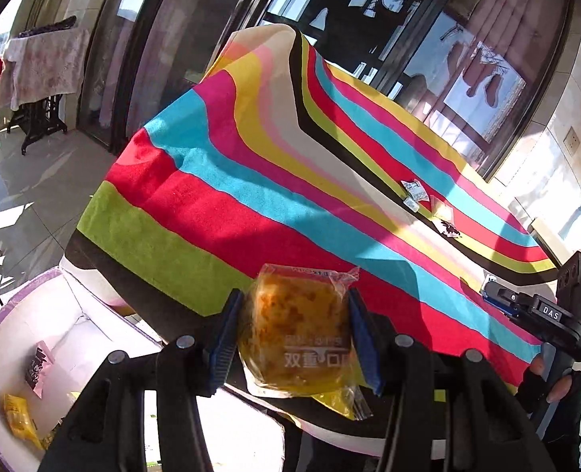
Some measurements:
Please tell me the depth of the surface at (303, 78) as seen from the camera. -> About 13.8 inches from the camera.
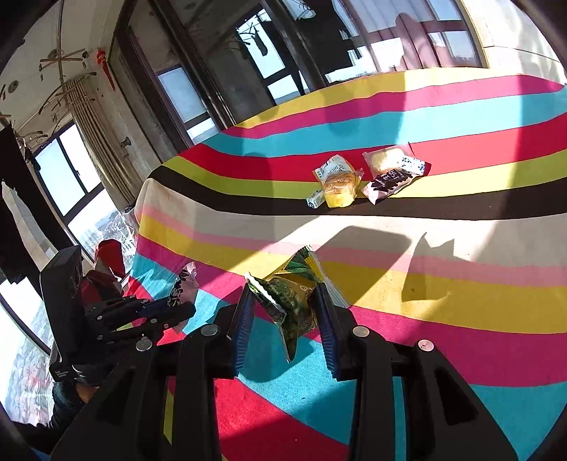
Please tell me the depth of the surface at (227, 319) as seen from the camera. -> About 3.4 inches from the camera.
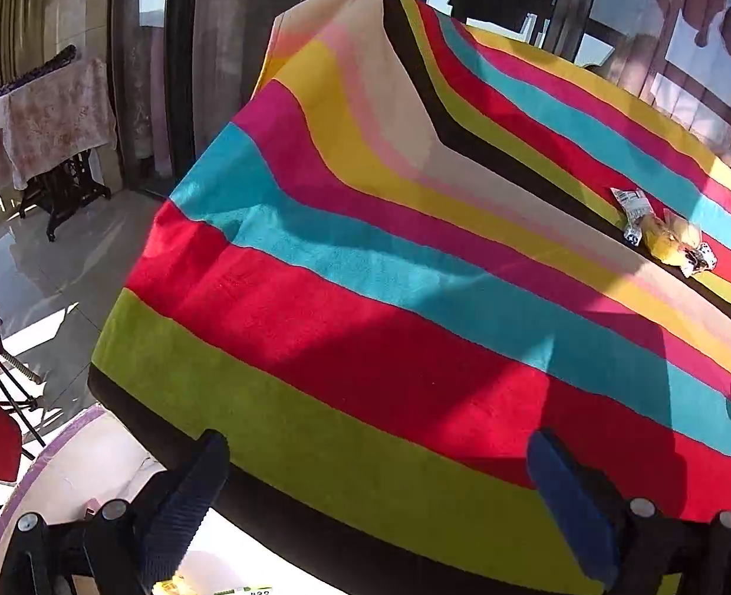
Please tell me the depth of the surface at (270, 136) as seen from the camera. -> About 8.7 inches from the camera.
